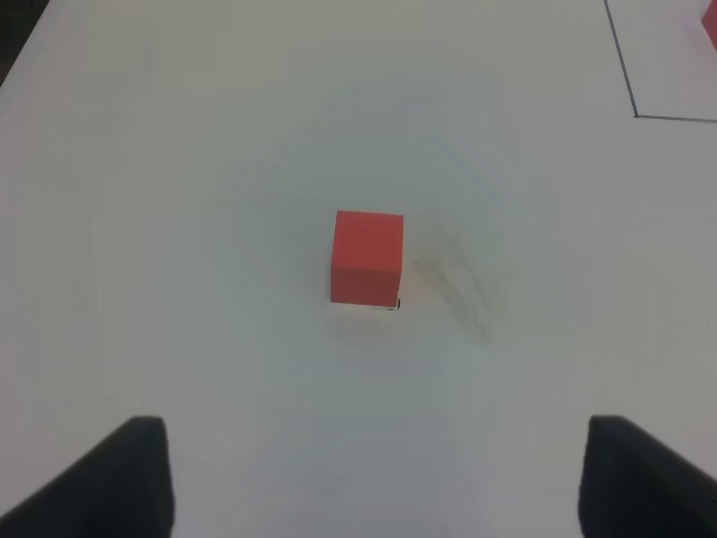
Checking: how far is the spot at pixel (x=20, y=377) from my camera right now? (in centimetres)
Its depth is about 39.6 centimetres.

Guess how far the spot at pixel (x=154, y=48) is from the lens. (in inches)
Close to 21.6 inches.

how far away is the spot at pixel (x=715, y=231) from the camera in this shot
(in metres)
About 0.456 metres from the camera.

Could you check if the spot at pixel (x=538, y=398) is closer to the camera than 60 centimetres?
yes

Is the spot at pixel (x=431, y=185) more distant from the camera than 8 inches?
yes

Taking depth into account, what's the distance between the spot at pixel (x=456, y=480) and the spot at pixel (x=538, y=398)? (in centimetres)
About 6.8 centimetres apart.

